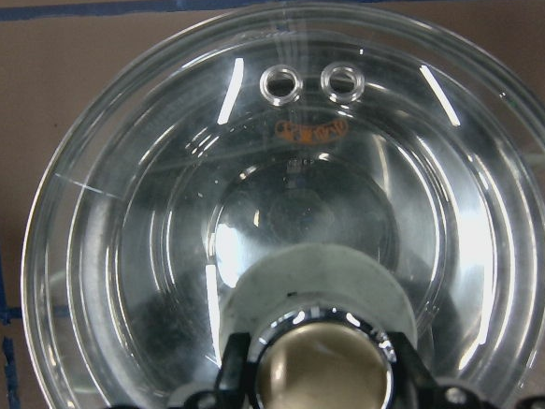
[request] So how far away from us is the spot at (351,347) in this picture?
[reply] It's 13.9 centimetres away.
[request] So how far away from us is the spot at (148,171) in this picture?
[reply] It's 23.5 centimetres away.
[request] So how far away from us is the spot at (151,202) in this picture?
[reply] It's 25.3 centimetres away.
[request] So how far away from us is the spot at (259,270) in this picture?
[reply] It's 17.5 centimetres away.
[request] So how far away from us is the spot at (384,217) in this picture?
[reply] It's 28.9 centimetres away.
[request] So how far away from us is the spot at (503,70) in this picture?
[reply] It's 18.8 centimetres away.
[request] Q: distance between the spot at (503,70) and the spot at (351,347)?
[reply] ~13.8 centimetres
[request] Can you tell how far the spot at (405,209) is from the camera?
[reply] 28.0 centimetres.
